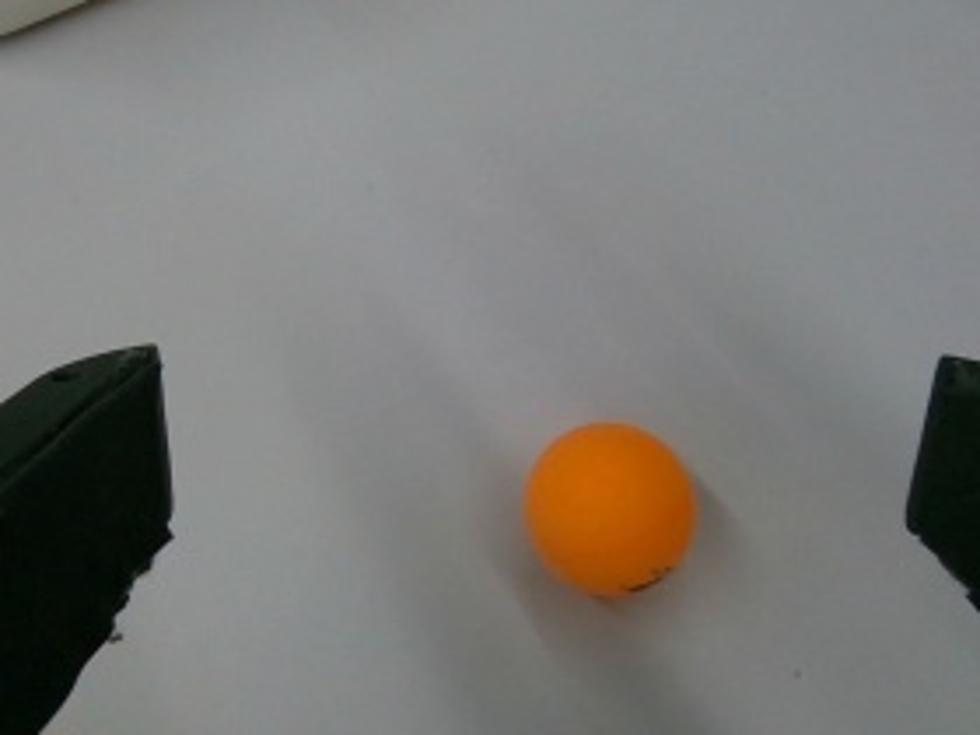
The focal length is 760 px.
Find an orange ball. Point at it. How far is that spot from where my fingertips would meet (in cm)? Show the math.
Where the fingertips would meet: pixel (520, 359), depth ≈ 11.2 cm
Orange ball: pixel (607, 512), depth ≈ 17.1 cm
Ahead = object depth − fingertip depth = 17.1 − 11.2 = 5.9 cm
Right of the fingertips ≈ 2.4 cm
Down from the fingertips ≈ 3.8 cm
Total distance = √(ahead² + right² + down²) = √(5.9² + 2.4² + 3.8²) = 7.4 cm
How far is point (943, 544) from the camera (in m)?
0.085
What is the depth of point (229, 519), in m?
0.206
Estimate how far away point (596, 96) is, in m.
0.281
